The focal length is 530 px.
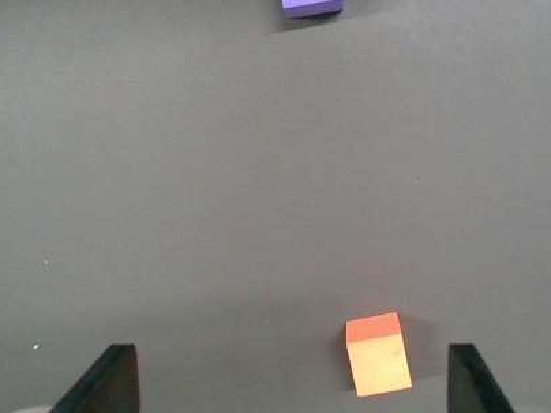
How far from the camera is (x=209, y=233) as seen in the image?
2.089 feet

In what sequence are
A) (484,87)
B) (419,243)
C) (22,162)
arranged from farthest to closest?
(22,162) > (419,243) > (484,87)

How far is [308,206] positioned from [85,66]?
307 mm

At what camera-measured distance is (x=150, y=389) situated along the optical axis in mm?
684

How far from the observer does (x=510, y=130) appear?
568mm

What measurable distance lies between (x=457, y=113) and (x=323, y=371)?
0.345m

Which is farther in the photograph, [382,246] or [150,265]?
[150,265]

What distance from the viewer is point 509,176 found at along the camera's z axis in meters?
0.577

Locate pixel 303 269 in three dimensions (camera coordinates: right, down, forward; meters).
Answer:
(0.034, 0.073, 0.629)

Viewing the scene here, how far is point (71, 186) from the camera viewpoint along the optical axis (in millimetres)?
649

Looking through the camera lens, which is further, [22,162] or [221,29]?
[22,162]

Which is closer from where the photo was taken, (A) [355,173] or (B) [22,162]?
(A) [355,173]

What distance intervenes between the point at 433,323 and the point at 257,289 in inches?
8.37

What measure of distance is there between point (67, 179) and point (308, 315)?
331 mm

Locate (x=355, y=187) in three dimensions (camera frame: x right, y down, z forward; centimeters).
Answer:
(9.2, -2.2, 60.3)

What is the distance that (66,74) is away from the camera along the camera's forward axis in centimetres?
62.6

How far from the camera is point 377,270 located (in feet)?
2.026

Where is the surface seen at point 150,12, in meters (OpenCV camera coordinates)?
(-0.141, -0.221, 0.600)

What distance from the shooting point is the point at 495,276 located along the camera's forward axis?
599 mm

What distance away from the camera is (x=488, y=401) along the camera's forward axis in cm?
11.6

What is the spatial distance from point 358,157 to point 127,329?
1.156 feet

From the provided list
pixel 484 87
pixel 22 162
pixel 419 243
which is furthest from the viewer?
pixel 22 162

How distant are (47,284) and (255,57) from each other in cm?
37.8
